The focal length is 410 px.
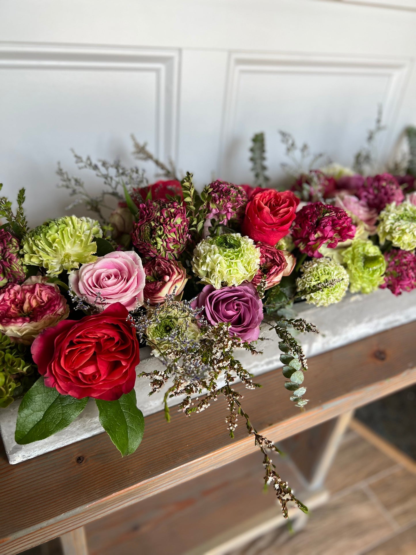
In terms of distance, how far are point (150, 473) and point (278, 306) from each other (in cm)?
31

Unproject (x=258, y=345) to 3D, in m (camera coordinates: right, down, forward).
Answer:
(0.08, 0.11, 0.68)

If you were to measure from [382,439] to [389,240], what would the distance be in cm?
103

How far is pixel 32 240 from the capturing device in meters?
0.55

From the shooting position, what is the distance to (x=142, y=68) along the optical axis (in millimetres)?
803

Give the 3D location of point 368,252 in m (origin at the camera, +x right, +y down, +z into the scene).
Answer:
(0.28, -0.04, 0.73)

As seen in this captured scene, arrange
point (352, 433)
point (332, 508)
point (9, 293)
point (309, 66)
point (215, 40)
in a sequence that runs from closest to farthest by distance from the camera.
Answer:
point (9, 293)
point (215, 40)
point (309, 66)
point (332, 508)
point (352, 433)

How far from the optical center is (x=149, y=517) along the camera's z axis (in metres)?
1.09

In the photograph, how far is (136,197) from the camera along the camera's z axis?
68cm

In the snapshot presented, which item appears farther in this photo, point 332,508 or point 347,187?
point 332,508

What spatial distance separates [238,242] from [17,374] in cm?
35

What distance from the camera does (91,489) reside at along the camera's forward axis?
55 cm

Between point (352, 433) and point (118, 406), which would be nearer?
point (118, 406)

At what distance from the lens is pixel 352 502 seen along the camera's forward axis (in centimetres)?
133

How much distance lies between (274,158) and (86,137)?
0.49 m

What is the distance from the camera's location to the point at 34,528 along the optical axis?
516 mm

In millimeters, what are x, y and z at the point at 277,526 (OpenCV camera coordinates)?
(207, 745, 1239)

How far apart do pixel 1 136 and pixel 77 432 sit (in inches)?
20.8

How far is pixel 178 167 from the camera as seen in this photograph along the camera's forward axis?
95cm

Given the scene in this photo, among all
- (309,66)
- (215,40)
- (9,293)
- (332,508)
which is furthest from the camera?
(332,508)

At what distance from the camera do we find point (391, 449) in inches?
58.0

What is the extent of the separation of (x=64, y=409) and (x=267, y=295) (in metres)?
0.34

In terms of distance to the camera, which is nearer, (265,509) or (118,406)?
(118,406)
